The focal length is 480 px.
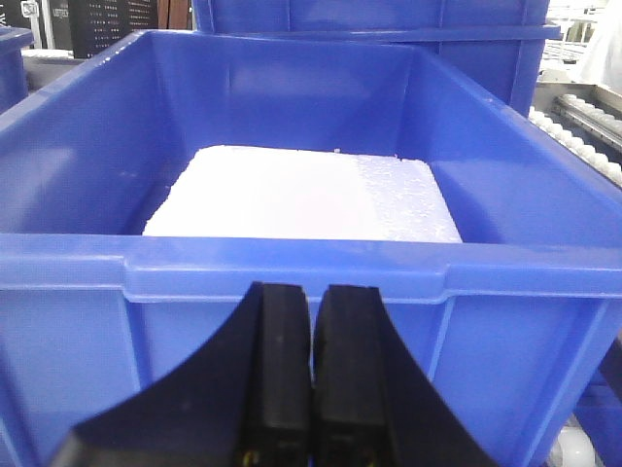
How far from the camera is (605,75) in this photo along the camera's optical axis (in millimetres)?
1093

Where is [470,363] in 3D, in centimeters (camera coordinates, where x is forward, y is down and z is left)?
(23.1, 7.3, -8.2)

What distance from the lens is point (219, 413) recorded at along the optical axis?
0.070 m

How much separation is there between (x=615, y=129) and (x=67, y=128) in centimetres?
97.8

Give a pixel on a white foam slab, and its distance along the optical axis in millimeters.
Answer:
[301,194], 431 millimeters

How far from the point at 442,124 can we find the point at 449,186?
0.239ft

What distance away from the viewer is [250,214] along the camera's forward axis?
39.2cm

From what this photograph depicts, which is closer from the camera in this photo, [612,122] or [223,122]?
[223,122]

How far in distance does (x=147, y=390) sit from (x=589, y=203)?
24.5 cm

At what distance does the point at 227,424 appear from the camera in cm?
6.6

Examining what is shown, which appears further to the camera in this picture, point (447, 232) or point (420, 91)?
point (420, 91)

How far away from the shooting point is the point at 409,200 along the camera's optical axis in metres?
0.431

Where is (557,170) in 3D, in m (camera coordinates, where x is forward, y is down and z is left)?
(0.277, -0.023, -0.148)

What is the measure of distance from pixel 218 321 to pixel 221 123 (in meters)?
0.469

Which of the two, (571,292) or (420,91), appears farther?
(420,91)

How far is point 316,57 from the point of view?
0.606 metres

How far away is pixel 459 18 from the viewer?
607mm

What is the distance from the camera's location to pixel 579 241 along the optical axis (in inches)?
9.98

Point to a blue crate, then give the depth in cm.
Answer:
[292, 268], 17.4 cm
